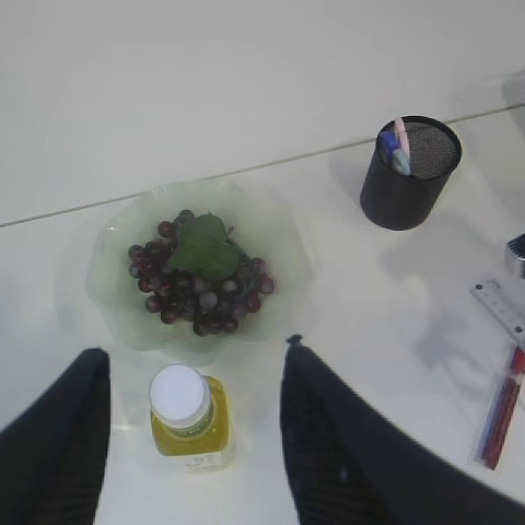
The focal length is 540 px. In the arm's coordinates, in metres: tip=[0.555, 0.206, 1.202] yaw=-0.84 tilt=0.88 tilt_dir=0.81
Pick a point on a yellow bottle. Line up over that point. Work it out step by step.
Yellow bottle: pixel (188, 416)
Where the gripper would land: (233, 508)
Offset right in the image: about -0.024 m
Offset up in the image: about 0.043 m
Image right, in the arm's axes = (cos(yaw), sin(yaw)) = (cos(-0.84), sin(-0.84)) = (0.667, -0.745)
Image up, in the arm's axes = (-sin(yaw), cos(yaw)) = (0.745, 0.667)
Move = offset right * image right + offset up * image up = -0.024 * (0.667, -0.745) + 0.043 * (0.745, 0.667) = (0.016, 0.047) m
Goal = tip + move = (0.555, 0.206) + (0.016, 0.047) = (0.571, 0.253) m
Distance to move = sqrt(0.016^2 + 0.047^2) = 0.050 m
Lined up before moving (within 0.02 m)? 0.050 >= 0.02, so no
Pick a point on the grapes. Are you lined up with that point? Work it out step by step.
Grapes: pixel (201, 290)
Where the gripper would land: (233, 508)
Offset right in the image: about -0.025 m
Offset up in the image: about 0.200 m
Image right, in the arm's axes = (cos(yaw), sin(yaw)) = (cos(-0.84), sin(-0.84)) = (0.667, -0.745)
Image up, in the arm's axes = (-sin(yaw), cos(yaw)) = (0.745, 0.667)
Move = offset right * image right + offset up * image up = -0.025 * (0.667, -0.745) + 0.200 * (0.745, 0.667) = (0.132, 0.152) m
Goal = tip + move = (0.555, 0.206) + (0.132, 0.152) = (0.687, 0.358) m
Distance to move = sqrt(0.132^2 + 0.152^2) = 0.201 m
Lined up (within 0.02 m)? 0.201 >= 0.02, so no
